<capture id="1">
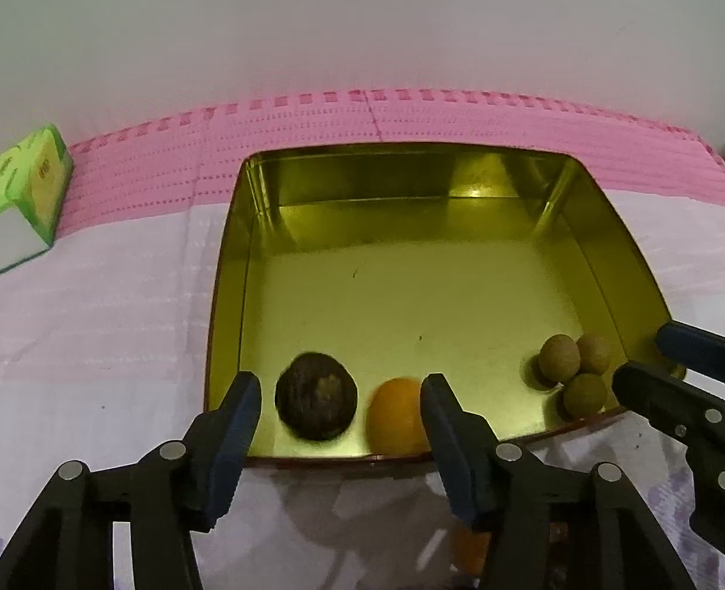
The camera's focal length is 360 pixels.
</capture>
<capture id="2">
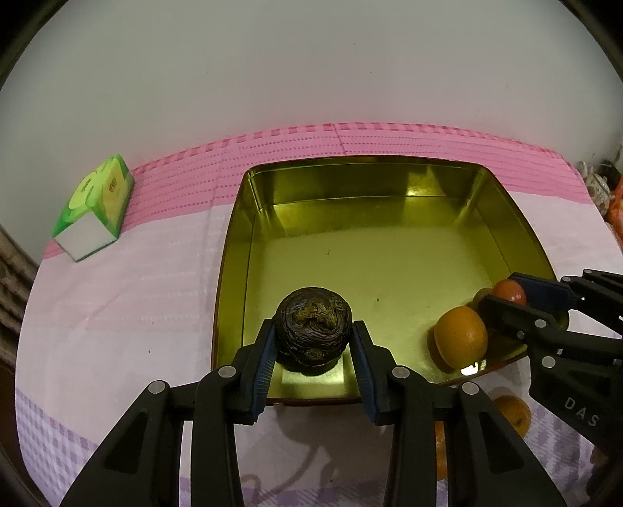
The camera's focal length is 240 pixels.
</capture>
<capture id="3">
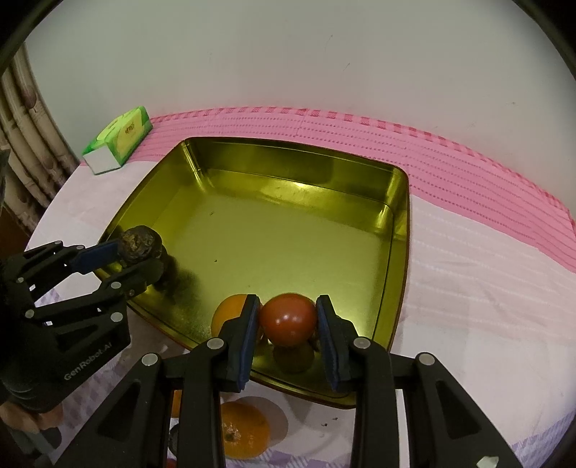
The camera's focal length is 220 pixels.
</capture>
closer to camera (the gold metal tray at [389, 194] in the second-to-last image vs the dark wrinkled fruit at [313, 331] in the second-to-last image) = The dark wrinkled fruit.
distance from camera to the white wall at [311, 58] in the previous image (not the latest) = 23.6 cm.
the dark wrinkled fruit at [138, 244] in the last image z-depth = 13.8 cm.
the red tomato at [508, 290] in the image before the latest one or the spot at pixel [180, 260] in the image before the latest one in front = The red tomato at [508, 290] in the image before the latest one.
